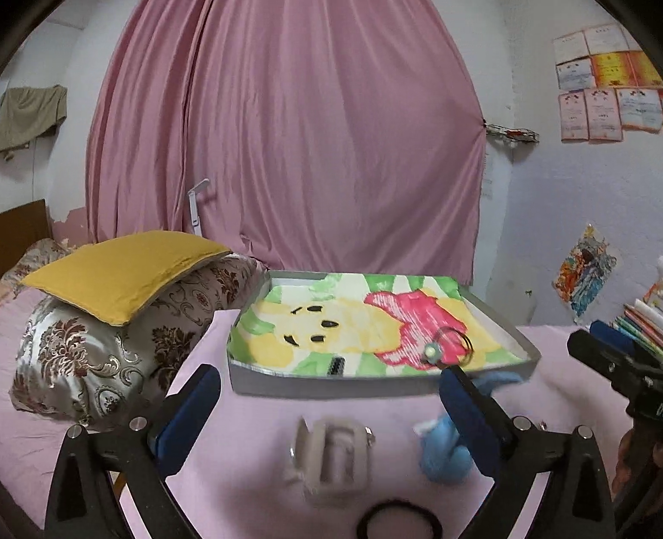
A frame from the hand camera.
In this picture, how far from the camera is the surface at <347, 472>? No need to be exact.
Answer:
~14 centimeters
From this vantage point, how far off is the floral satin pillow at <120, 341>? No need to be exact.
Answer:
~37 centimeters
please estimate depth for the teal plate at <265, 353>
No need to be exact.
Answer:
The camera can't see the teal plate from here.
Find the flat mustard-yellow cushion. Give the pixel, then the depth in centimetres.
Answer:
<120, 272>, 40 centimeters
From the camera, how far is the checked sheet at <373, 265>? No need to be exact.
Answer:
I can't answer that: there isn't a checked sheet in the photo.
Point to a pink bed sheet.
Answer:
<257, 427>
